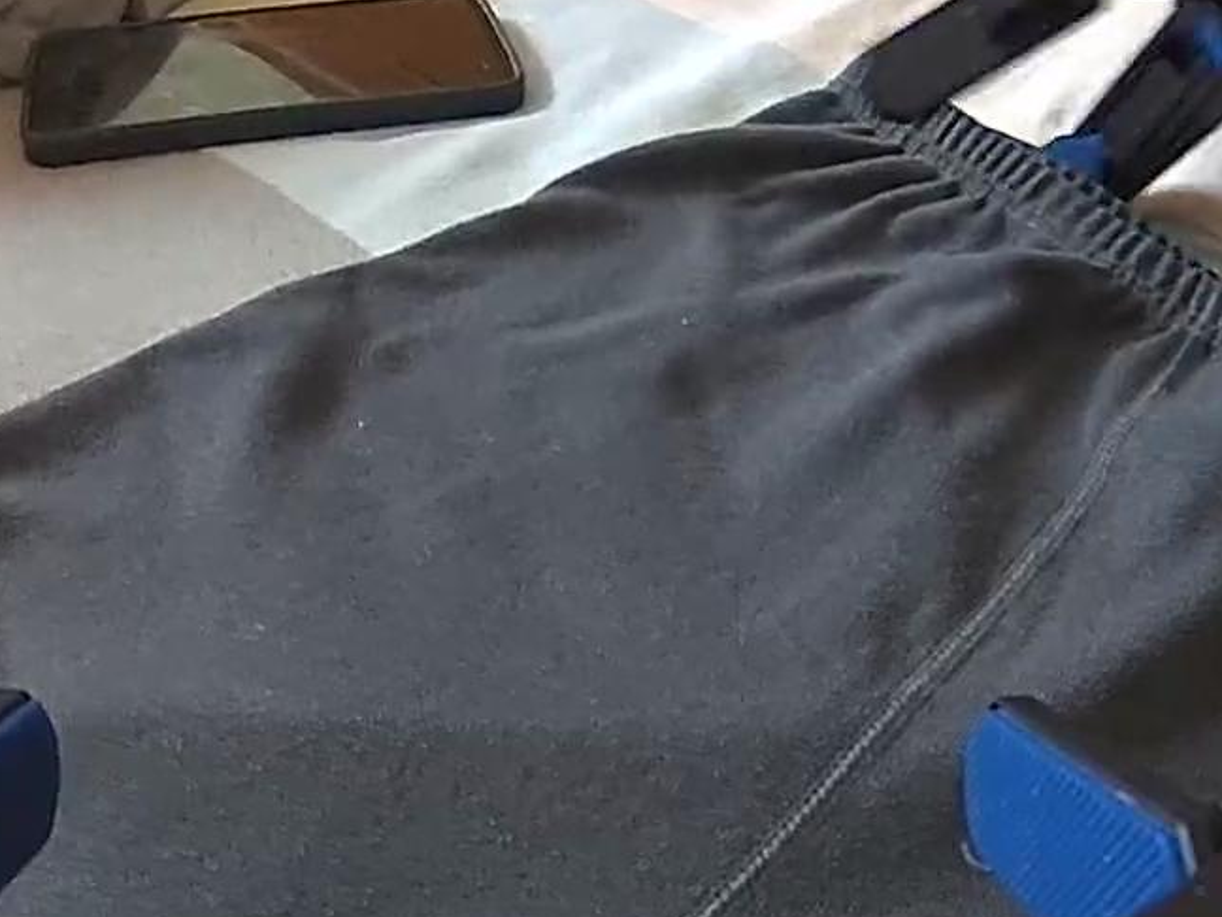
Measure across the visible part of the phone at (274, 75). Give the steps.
True size ≈ 16.2 cm
Opposite edges: (20, 103), (517, 49)
Apparent size = √((517 - 20)² + (103 - 49)²) = 500 px
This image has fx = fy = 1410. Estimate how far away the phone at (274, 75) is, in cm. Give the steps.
Distance from the camera = focal length · true size / apparent size = 1410 · 16.2 / 500 = 45.7 cm
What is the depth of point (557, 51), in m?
0.466
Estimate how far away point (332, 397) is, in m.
0.317
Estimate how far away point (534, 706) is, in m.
0.241
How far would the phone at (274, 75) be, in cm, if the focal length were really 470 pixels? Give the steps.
Distance from the camera = focal length · true size / apparent size = 470 · 16.2 / 500 = 15.2 cm
